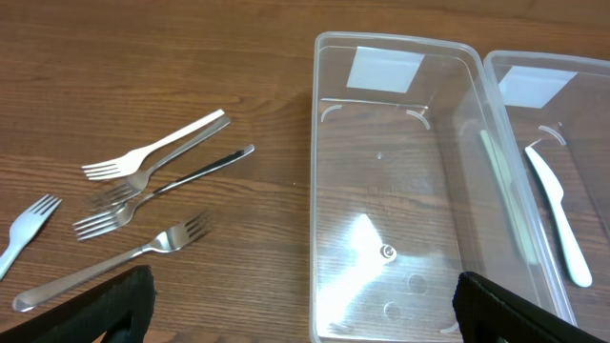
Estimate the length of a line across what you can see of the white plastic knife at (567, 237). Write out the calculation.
Actual span ≈ 16.2 cm
Endpoints: (538, 154), (585, 286)
Span in the image = √((585 - 538)² + (286 - 154)²) = 140 px
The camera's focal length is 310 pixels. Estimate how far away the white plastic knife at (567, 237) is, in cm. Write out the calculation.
Distance = focal length × actual span / span in the image = 310 × 16.2 / 140 = 35.9 cm
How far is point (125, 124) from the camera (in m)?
0.378
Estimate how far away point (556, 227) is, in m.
0.358
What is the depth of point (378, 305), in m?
0.304
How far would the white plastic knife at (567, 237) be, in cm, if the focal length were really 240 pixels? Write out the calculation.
Distance = focal length × actual span / span in the image = 240 × 16.2 / 140 = 27.8 cm
